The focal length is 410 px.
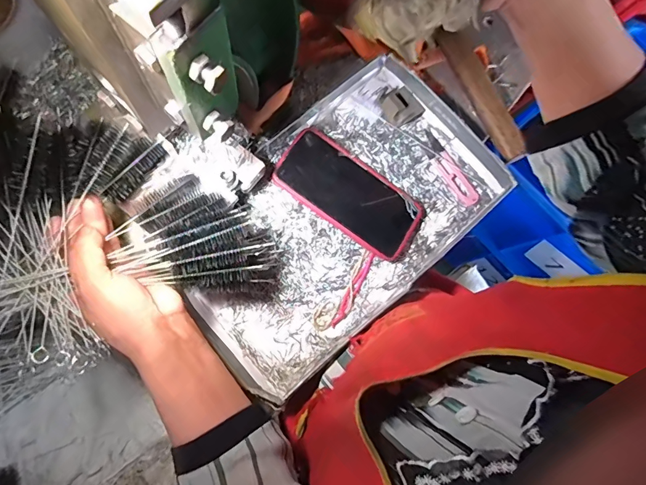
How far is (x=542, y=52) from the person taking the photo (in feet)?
0.98

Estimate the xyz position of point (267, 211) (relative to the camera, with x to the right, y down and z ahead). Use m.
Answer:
(-0.059, -0.033, 0.426)

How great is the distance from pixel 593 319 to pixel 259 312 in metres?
0.29

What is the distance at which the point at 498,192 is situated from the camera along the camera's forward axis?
0.48m

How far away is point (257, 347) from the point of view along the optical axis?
417 millimetres

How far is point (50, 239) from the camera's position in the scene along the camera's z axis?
30.0cm

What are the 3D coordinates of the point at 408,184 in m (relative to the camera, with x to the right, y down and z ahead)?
(0.097, -0.066, 0.473)

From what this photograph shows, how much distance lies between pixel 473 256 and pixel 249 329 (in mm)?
787

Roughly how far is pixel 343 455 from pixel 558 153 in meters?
0.30

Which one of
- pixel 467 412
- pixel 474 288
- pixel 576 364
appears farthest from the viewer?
pixel 474 288

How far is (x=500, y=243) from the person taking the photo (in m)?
0.92

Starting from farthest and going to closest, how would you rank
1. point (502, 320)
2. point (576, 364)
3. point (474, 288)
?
point (474, 288) > point (502, 320) > point (576, 364)

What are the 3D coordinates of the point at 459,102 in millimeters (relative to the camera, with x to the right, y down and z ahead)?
(164, -170, 506)

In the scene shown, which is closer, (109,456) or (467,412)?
(467,412)

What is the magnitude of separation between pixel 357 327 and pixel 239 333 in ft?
0.41

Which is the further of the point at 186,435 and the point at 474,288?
the point at 474,288

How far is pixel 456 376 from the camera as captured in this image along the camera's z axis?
309 millimetres

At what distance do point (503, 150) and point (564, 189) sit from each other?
0.415 feet

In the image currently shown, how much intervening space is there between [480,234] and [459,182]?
494 millimetres

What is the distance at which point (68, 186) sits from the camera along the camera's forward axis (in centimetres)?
31.5

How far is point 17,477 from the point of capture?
36.3cm

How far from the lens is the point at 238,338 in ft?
1.36
